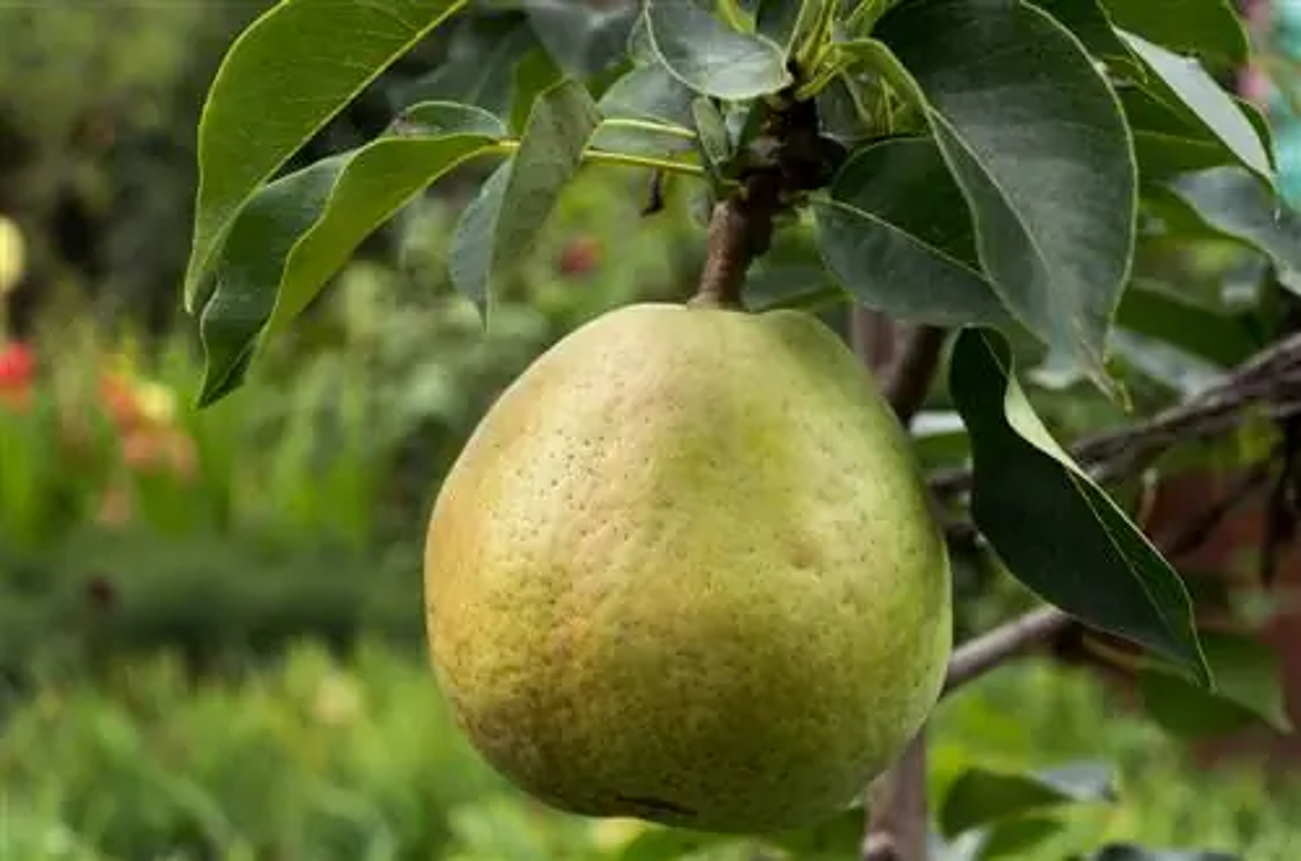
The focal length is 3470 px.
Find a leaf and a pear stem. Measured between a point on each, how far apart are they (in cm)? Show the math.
Leaf: pixel (1062, 516), depth ≈ 58.1 cm
Pear stem: pixel (763, 196), depth ≈ 58.8 cm
Difference across the image ≈ 7.4 cm
Depth difference = 58.8 − 58.1 = 0.7 cm
Straight-line distance = √(difference across the image² + depth difference²) = √(7.4² + 0.7²) = 7.4 cm
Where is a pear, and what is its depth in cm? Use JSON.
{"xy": [690, 576], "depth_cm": 52.9}
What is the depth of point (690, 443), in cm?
54.1
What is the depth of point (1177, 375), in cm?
83.7
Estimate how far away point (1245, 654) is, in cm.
82.0
